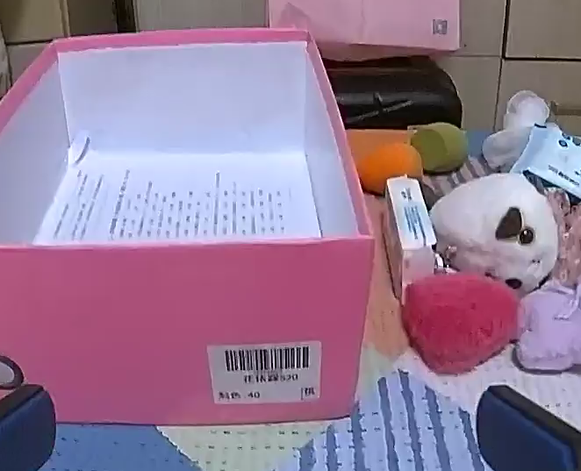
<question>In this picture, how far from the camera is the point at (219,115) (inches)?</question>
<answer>20.1 inches</answer>
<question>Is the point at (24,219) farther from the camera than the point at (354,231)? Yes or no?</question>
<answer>yes</answer>
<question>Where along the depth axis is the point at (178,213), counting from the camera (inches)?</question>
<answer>18.2 inches</answer>
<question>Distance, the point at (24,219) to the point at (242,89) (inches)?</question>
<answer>7.7 inches</answer>
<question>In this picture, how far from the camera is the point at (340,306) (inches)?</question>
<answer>10.5 inches</answer>
